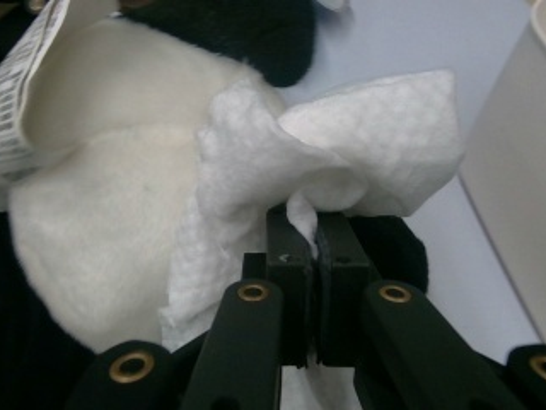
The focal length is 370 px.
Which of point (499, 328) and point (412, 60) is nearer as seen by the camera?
point (499, 328)

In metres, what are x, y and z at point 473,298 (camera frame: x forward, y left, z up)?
(0.282, -0.151, -0.070)

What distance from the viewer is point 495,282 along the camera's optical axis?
287 millimetres

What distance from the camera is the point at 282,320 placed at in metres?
0.063

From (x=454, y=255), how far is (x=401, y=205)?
0.232m

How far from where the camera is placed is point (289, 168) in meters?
0.087

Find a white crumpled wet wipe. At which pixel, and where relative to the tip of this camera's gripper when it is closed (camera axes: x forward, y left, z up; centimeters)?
[330, 161], offset (-2.5, -0.7, 1.7)

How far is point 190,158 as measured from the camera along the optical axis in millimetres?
141

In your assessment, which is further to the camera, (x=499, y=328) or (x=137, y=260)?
(x=499, y=328)

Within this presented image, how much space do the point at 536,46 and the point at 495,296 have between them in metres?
0.174

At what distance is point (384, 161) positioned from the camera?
90 mm

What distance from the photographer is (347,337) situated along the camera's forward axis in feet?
0.254

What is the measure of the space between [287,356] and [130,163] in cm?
10.2

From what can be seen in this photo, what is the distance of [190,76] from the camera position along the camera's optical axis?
6.25 inches

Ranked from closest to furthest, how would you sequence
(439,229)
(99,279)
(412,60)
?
(99,279) < (439,229) < (412,60)

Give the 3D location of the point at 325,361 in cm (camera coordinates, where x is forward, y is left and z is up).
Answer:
(7.9, -1.1, -3.3)

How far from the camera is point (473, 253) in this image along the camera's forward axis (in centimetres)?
30.0

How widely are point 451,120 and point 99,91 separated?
0.131 m
